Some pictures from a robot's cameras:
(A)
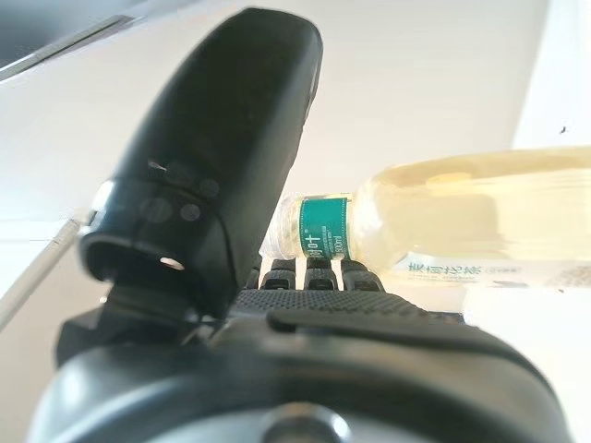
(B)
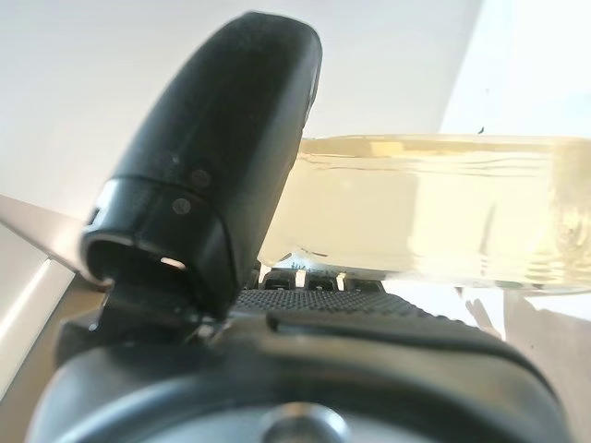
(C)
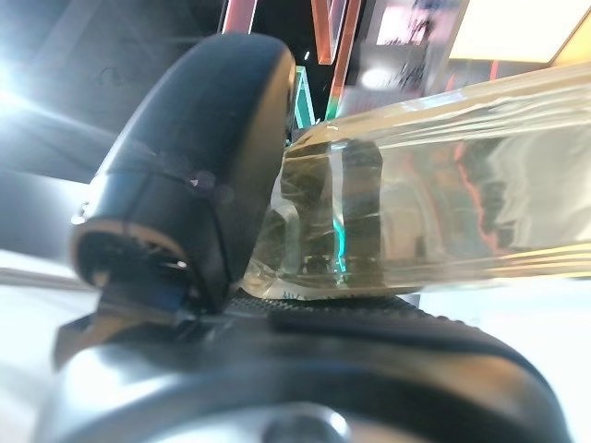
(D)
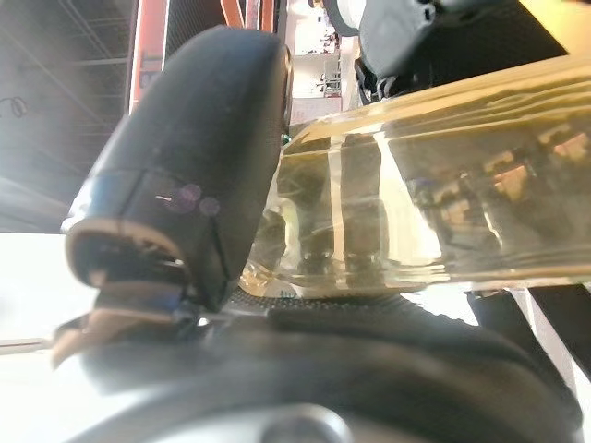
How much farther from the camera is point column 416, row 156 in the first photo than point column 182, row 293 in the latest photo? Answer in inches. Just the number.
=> 10.4
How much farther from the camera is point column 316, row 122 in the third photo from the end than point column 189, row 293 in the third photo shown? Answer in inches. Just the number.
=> 9.4
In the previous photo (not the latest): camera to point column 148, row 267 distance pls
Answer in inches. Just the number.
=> 2.2
